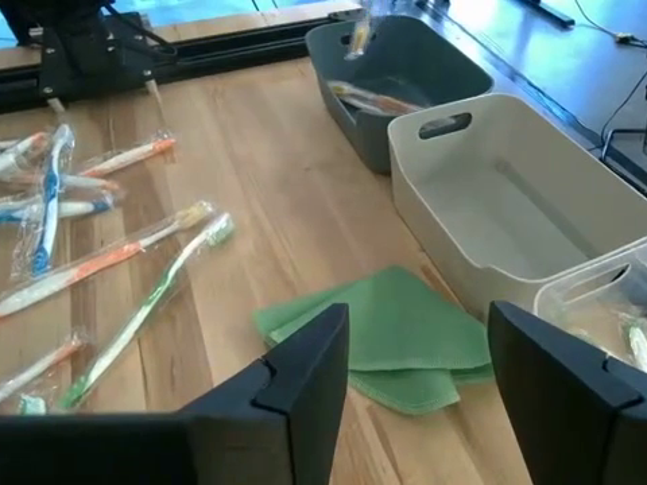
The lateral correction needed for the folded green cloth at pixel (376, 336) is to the left.
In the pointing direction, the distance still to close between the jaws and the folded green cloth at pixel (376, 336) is 17 cm.
